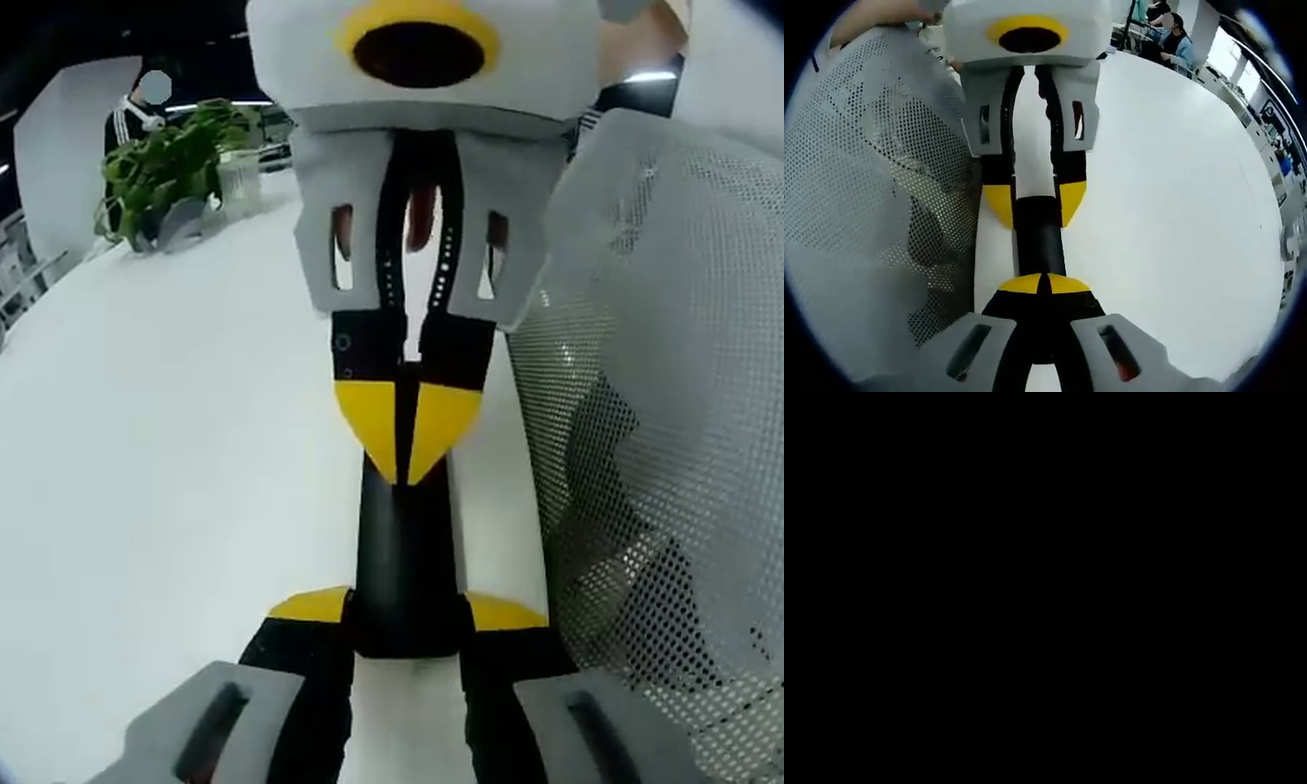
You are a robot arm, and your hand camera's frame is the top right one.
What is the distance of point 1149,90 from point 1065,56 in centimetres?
36.5

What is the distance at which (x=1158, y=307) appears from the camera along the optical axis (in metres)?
0.119

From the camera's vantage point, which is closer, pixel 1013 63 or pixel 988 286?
pixel 1013 63

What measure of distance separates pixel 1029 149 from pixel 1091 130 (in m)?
0.102

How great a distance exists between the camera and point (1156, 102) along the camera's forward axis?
0.268m

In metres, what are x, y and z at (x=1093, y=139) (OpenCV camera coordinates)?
(0.035, -0.040, 0.111)

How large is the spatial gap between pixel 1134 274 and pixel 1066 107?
15.5 centimetres

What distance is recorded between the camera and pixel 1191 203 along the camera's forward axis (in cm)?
16.9

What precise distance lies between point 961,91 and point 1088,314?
23.9cm

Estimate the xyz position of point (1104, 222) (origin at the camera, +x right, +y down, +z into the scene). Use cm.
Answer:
(5.9, 2.5, 16.0)

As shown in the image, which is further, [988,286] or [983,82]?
[988,286]

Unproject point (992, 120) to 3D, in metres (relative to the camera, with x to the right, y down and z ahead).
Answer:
(-0.033, -0.049, 0.100)

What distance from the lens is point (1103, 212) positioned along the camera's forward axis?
6.47 inches

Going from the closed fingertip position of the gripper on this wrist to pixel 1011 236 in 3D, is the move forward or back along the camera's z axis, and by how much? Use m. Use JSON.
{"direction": "forward", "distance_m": 0.025}

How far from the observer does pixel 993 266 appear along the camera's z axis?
5.53 inches

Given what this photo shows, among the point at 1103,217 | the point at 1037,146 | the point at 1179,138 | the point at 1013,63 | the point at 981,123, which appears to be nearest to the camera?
the point at 1013,63

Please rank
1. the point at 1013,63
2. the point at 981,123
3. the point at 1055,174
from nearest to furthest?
1. the point at 1013,63
2. the point at 981,123
3. the point at 1055,174

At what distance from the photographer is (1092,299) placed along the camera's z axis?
0.235 ft

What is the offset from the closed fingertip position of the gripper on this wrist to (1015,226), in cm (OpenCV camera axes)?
(-3.6, -3.0, 1.9)

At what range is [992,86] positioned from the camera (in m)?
0.087

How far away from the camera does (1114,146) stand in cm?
20.4

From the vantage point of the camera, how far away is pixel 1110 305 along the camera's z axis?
126 millimetres

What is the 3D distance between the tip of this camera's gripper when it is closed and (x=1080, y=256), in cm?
2.9

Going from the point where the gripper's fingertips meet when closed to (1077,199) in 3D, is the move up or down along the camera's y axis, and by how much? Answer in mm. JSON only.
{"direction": "up", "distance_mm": 53}

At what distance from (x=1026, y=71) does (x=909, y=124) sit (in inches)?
11.07

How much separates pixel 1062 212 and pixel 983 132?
86mm

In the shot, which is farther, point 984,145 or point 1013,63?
point 984,145
